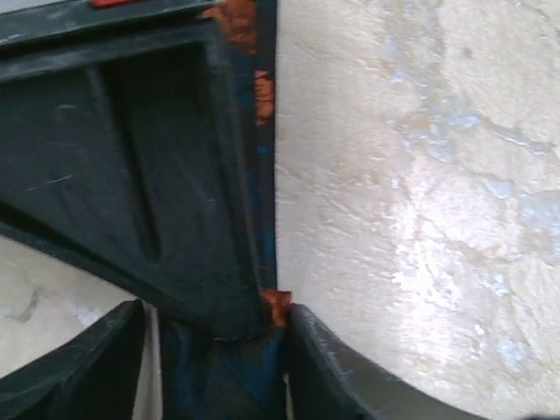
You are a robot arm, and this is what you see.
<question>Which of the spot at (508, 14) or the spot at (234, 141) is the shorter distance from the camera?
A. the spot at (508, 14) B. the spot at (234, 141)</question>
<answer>B</answer>
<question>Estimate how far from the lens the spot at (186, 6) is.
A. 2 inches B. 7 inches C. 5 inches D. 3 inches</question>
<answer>D</answer>
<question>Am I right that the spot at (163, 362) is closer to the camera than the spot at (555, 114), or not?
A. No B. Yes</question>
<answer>B</answer>
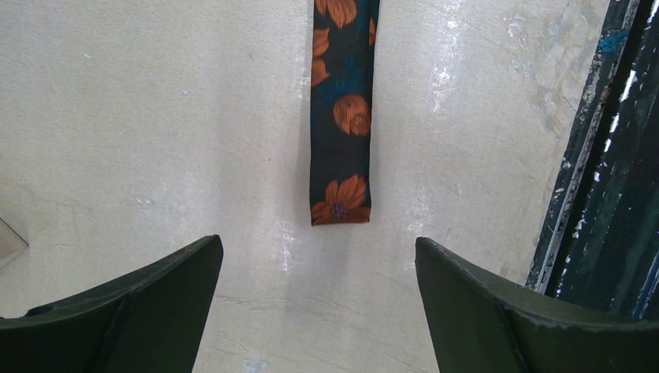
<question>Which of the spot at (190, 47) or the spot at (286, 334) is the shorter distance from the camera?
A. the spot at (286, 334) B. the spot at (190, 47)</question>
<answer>B</answer>
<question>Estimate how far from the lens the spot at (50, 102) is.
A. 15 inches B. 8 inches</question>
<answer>B</answer>
